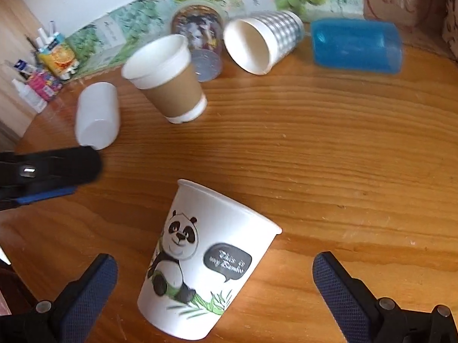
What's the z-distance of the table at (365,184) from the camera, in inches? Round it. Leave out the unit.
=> 6
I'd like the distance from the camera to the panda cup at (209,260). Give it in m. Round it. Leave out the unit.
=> 0.12
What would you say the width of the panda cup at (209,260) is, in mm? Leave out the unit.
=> 54
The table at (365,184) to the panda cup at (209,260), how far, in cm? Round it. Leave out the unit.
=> 14
